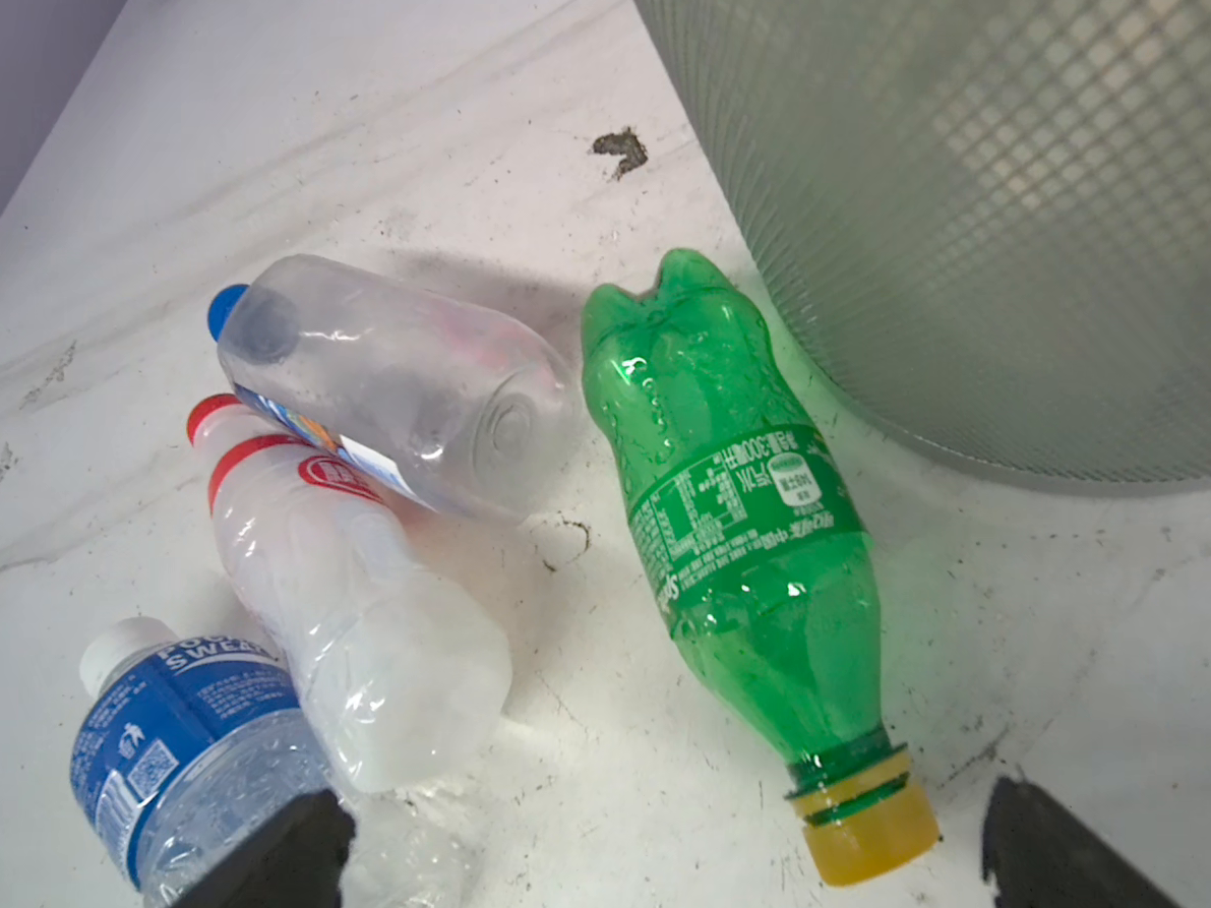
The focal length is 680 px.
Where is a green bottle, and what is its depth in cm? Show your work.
Location: (740, 518)
Edges: (661, 613), (862, 526)
Size in pixels = √((862 − 661)² + (613 − 526)²) = 219 px
Real size ≈ 5.4 cm
Depth = focal length × real size / size in pixels = 680 × 5.4 / 219 = 16.8 cm
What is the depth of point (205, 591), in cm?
30.4
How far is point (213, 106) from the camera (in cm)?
46.3
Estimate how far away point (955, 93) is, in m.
0.10
